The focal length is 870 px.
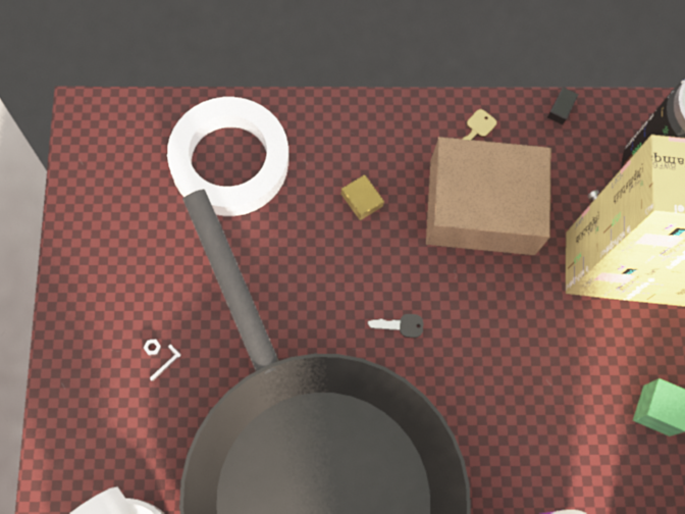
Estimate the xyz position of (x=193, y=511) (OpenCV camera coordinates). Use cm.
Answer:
(-12.4, 21.1, 71.8)

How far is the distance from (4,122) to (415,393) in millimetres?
534

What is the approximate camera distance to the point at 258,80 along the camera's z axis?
74.92 inches

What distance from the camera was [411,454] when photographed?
773 mm

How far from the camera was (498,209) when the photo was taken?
79.9 cm

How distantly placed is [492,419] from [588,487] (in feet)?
0.330

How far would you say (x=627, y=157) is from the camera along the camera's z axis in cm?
85.9

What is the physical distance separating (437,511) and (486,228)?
0.826 feet

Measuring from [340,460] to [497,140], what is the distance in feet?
1.162

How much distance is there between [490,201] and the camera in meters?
0.802

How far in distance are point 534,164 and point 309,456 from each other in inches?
13.28

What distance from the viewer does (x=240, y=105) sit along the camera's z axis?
851mm

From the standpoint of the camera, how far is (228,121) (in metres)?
0.859

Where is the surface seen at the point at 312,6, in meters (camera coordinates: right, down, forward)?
(-0.068, -0.567, 1.970)

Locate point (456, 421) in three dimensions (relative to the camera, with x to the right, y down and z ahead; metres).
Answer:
(0.102, 0.148, 0.789)

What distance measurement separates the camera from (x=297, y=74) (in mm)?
1912

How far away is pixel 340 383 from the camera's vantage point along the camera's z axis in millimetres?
777

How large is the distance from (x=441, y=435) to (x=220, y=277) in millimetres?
234
